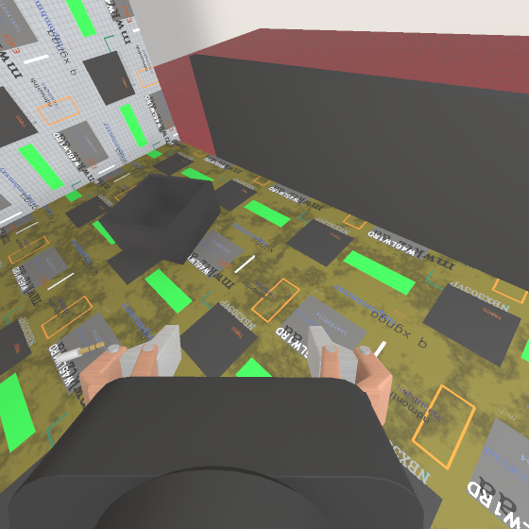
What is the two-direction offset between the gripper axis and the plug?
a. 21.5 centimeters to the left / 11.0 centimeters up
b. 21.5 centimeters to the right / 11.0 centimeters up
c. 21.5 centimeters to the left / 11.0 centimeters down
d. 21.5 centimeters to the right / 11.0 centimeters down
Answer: c
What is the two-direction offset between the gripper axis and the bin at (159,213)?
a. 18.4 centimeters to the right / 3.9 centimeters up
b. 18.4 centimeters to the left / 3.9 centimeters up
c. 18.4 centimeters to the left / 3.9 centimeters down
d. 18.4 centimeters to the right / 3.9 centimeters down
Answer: b
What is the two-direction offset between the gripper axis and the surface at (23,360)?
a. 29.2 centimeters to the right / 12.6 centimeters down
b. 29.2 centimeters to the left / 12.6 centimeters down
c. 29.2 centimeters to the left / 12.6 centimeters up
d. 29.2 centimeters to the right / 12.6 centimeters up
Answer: b
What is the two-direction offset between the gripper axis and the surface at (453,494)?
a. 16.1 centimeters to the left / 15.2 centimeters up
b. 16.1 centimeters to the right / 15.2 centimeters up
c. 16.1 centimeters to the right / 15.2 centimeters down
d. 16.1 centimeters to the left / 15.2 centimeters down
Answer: c
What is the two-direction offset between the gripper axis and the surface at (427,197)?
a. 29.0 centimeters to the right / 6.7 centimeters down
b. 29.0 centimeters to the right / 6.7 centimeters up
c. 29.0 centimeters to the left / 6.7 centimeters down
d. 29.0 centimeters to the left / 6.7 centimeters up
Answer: b
